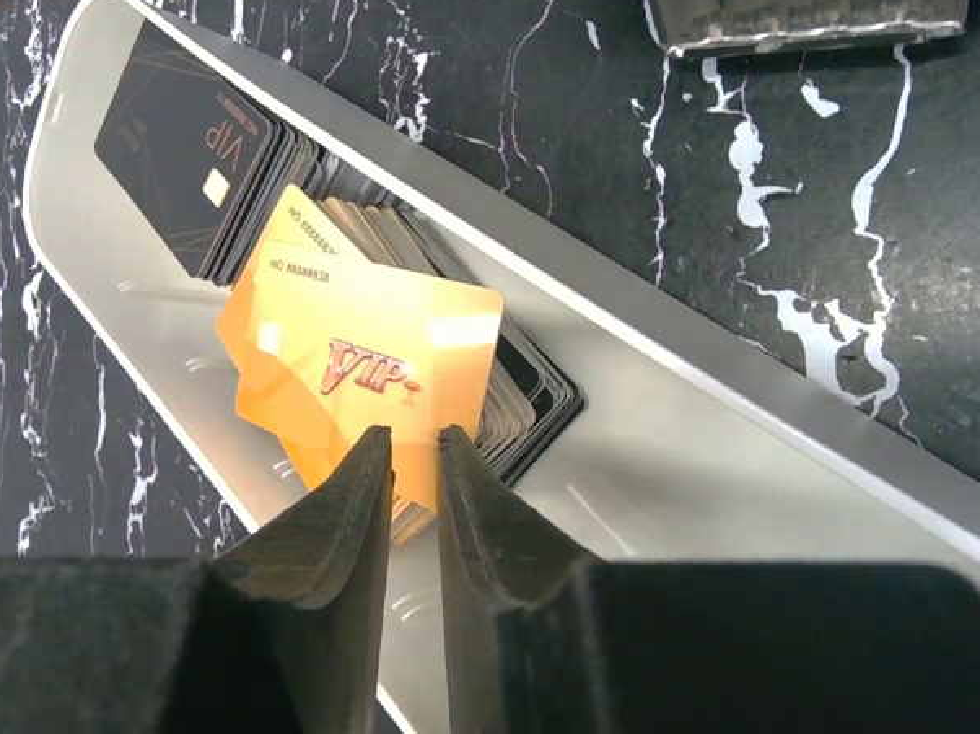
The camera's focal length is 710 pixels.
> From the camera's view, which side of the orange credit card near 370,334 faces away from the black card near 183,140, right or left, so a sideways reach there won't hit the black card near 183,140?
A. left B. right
B.
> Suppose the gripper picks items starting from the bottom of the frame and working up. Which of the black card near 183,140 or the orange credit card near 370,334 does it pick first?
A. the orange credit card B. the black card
A.
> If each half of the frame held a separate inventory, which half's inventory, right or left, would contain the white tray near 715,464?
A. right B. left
A.
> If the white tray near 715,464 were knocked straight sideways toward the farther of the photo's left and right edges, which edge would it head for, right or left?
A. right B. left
B.
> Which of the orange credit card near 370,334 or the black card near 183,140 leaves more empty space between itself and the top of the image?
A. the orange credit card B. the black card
A.
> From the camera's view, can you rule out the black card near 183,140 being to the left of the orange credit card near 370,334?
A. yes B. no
B.
